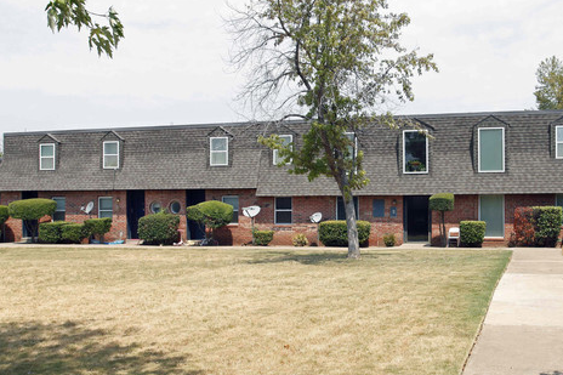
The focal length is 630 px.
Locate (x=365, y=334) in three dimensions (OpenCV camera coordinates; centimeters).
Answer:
(118, 206, 870)

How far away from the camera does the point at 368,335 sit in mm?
8624

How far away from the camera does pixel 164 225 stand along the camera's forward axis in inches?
1162

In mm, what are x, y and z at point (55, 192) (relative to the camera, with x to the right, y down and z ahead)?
(-11948, 258, 34077)

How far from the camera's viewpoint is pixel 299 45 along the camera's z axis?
1942cm

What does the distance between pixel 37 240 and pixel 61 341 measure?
84.0 ft

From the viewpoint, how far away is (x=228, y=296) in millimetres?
12533

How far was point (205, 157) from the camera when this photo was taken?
103ft

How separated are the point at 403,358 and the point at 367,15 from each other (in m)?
13.6

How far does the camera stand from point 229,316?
1041 centimetres

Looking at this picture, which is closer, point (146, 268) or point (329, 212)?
point (146, 268)

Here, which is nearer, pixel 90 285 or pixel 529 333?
pixel 529 333

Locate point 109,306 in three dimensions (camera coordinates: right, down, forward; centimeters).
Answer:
(-315, 219, 1176)

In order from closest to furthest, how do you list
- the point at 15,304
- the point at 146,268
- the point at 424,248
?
1. the point at 15,304
2. the point at 146,268
3. the point at 424,248

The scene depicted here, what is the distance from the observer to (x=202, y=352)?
805 centimetres

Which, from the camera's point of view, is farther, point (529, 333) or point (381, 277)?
point (381, 277)

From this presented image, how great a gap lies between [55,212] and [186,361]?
28473mm

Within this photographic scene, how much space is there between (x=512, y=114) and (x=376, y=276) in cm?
1520

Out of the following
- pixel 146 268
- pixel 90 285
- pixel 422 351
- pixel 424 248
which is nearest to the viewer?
pixel 422 351

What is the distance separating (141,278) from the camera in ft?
52.1

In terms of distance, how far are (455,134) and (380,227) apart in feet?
17.8

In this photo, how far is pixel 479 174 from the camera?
26958 millimetres

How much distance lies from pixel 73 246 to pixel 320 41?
1606 centimetres
